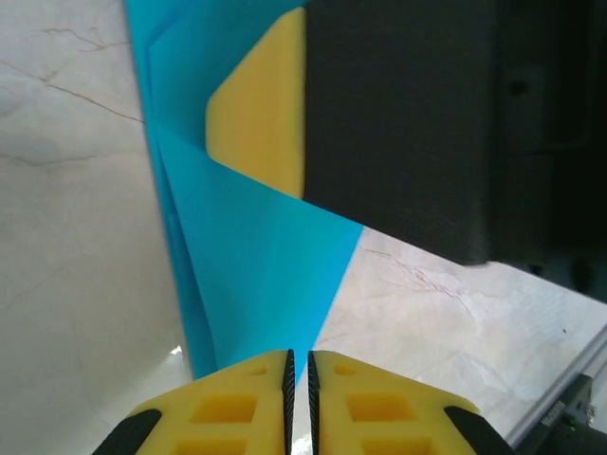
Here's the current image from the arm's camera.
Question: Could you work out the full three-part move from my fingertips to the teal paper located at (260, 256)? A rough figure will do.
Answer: left by 1 cm / up by 1 cm / forward by 3 cm

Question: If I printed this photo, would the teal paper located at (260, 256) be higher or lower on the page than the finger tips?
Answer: higher

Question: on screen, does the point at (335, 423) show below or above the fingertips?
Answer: below

